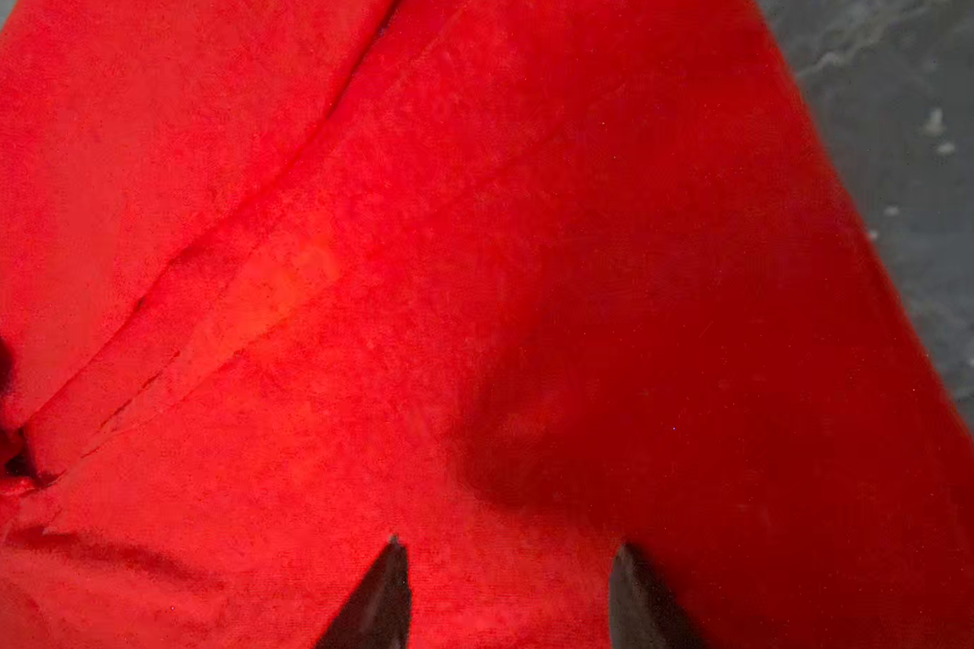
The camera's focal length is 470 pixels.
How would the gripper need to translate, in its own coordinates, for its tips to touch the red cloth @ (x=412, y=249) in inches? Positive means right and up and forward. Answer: (-0.9, 1.9, 1.5)
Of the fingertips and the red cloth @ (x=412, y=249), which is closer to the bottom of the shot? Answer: the fingertips
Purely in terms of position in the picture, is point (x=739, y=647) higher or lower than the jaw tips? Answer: lower
